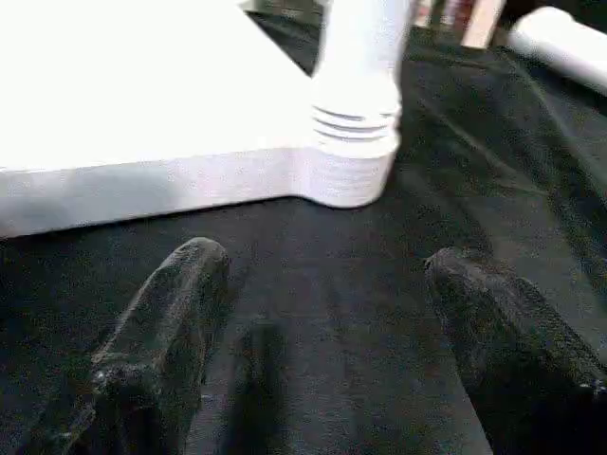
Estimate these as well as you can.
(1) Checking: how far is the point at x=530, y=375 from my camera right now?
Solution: 2.6 inches
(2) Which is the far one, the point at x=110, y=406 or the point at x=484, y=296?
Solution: the point at x=484, y=296
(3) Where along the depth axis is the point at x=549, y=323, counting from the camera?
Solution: 2.6 inches
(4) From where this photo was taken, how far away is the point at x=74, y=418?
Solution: 1.9 inches
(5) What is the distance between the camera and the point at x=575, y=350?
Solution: 2.4 inches
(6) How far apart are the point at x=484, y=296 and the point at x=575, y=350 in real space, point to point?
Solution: 0.7 inches
